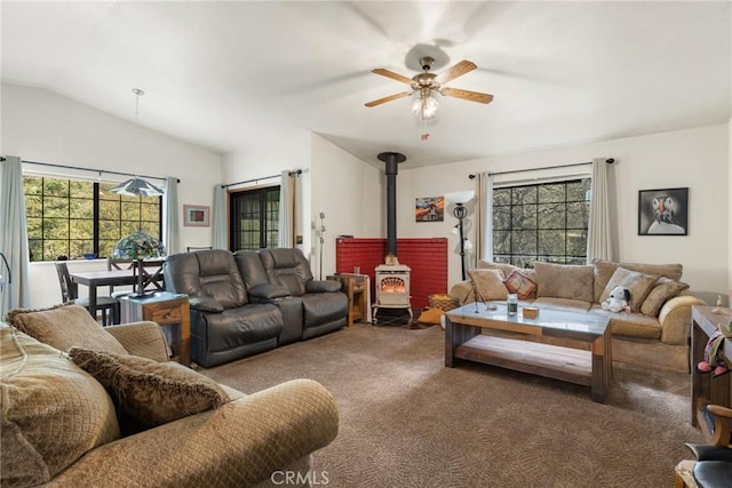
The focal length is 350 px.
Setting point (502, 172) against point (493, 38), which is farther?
point (502, 172)

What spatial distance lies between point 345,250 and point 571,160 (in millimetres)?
3276

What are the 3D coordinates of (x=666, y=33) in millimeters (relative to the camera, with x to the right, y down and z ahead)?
(2082, -1460, 2438)

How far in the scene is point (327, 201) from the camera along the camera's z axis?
5117mm

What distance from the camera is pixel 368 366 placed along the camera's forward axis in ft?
10.3

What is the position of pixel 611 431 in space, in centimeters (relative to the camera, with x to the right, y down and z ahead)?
(144, 110, 206)

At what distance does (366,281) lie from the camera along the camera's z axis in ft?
15.9

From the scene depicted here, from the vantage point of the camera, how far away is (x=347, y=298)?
447 centimetres

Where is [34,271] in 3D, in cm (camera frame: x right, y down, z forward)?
(-441, 37, 468)

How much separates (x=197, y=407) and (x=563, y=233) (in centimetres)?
495

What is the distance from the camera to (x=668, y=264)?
3.75 meters

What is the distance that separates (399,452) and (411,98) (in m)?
3.24

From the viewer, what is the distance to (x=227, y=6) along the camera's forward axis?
2.64 m

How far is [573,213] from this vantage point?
15.4 feet

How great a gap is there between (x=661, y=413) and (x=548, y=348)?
96cm

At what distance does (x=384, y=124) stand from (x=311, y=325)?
2.59 metres

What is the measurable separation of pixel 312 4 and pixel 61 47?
296 cm

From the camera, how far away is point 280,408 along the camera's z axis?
1028mm

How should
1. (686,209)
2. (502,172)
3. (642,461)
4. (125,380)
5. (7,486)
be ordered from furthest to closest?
(502,172), (686,209), (642,461), (125,380), (7,486)

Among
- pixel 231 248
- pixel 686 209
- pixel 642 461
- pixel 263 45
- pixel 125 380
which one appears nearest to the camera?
pixel 125 380

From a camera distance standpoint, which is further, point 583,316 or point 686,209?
point 686,209

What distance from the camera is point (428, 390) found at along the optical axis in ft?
8.55

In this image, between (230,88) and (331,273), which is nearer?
(230,88)
